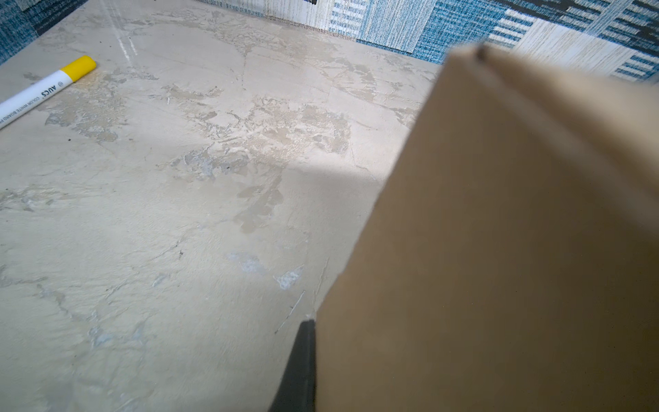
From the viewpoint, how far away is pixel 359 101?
0.374 metres

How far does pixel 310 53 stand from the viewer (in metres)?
0.418

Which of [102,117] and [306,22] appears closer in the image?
[102,117]

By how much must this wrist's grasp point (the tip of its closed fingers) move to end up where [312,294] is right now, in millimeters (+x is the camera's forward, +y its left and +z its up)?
(118, 3, -31)

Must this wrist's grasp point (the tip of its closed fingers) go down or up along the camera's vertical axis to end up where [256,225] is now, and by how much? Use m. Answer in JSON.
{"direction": "up", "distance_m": 0.026}

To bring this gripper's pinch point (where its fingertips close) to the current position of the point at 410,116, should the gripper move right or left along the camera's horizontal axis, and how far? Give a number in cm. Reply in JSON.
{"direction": "right", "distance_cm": 15.7}

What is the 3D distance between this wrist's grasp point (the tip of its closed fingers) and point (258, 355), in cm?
11.7

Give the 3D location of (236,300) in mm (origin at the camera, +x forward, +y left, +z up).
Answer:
(197, 68, -81)

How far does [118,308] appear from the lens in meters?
0.178

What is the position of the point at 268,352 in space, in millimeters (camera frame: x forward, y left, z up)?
(184, 38, -114)

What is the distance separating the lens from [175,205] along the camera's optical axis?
0.228 meters

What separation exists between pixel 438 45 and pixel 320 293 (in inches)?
22.20

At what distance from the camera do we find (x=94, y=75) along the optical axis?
0.291 metres

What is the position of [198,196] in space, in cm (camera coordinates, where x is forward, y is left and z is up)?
(23.7, 12.1, 0.2)

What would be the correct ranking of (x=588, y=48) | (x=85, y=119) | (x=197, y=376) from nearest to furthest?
(x=197, y=376) < (x=85, y=119) < (x=588, y=48)

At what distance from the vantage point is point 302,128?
317 millimetres

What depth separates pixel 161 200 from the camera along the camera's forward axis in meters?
0.228

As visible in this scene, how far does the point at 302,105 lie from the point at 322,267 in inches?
8.87

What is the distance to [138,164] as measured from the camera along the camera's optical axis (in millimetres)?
241

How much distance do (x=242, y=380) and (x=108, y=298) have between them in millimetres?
120

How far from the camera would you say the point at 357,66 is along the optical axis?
428 millimetres

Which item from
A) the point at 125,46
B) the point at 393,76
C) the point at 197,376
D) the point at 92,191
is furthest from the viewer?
the point at 393,76

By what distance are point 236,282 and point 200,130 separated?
0.179 m

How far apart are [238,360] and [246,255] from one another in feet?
0.254

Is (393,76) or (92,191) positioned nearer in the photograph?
(92,191)

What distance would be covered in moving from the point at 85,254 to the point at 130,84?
0.700 feet

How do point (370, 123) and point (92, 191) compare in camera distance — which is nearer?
point (92, 191)
